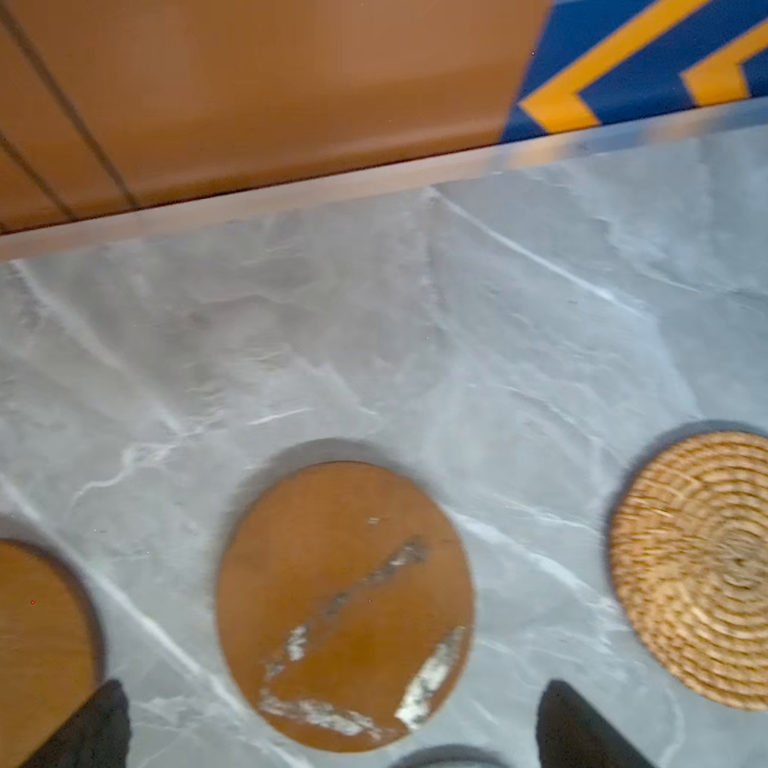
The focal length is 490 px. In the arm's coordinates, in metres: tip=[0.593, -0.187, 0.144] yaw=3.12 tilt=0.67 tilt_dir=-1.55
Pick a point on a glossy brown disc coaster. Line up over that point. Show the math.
Glossy brown disc coaster: pixel (345, 590)
Where the gripper would land: (338, 619)
Gap right in the picture ≈ 0.003 m
Gap up in the picture ≈ 0.011 m
Picture right, in the arm's axes = (cos(yaw), sin(yaw)) = (cos(3.12), sin(3.12)) = (-1.000, 0.022)
Picture up, in the arm's axes = (-sin(yaw), cos(yaw)) = (-0.022, -1.000)
Move = gap right × picture right + gap up × picture up = 0.003 × (-1.000, 0.022) + 0.011 × (-0.022, -1.000) = (-0.003, -0.011) m
New position = tip + move = (0.593, -0.187) + (-0.003, -0.011) = (0.590, -0.198) m
Length of the move = √((-0.003)² + (-0.011)²) = 0.011 m
Lined up before moving (within 0.02 m)? 0.011 < 0.02, so yes
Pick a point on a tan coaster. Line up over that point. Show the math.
Tan coaster: pixel (740, 553)
Where the gripper would land: (338, 619)
Gap right in the picture ≈ 0.172 m
Gap up in the picture ≈ 0.025 m
Picture right, in the arm's axes = (cos(yaw), sin(yaw)) = (cos(3.12), sin(3.12)) = (-1.000, 0.022)
Picture up, in the arm's axes = (-sin(yaw), cos(yaw)) = (-0.022, -1.000)
Move = gap right × picture right + gap up × picture up = 0.172 × (-1.000, 0.022) + 0.025 × (-0.022, -1.000) = (-0.173, -0.021) m
New position = tip + move = (0.593, -0.187) + (-0.173, -0.021) = (0.420, -0.208) m
Length of the move = √((-0.173)² + (-0.021)²) = 0.174 m
Lined up before moving (within 0.02 m)? 0.174 ≥ 0.02, so no
